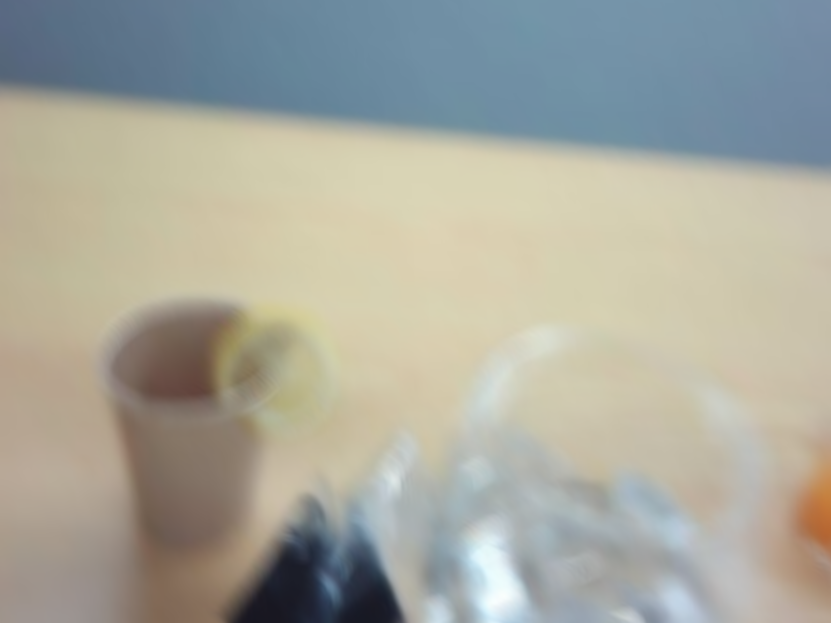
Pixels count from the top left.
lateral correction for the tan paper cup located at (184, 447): Left.
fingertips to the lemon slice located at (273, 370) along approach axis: 8.0 inches.
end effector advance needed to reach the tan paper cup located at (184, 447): 7.0 inches.
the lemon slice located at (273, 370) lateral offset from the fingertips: 2.0 inches to the left.
